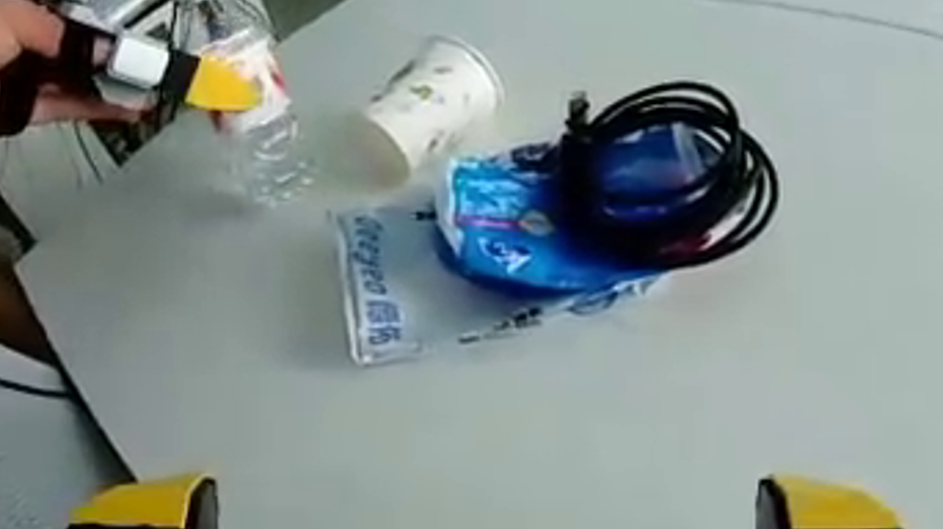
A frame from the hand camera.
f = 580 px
Input: Which way across the photo must the bottle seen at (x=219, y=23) be dragged so that it reaches the white paper cup? Answer right or left.
Output: right
Input: Does the white paper cup measure under 0.04m across? Reply YES or NO.
Output: NO
